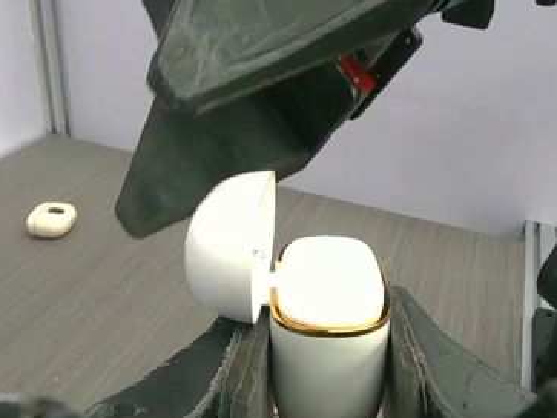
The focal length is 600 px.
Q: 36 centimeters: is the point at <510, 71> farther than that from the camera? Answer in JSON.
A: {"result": true}
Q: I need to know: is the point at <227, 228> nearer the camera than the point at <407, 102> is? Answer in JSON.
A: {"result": true}
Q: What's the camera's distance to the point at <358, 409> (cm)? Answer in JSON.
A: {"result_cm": 11.6}
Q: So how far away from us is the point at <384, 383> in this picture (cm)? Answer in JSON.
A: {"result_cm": 12.0}
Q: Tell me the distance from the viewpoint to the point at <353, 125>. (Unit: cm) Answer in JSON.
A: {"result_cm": 81.1}
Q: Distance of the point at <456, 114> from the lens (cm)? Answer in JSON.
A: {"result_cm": 75.9}
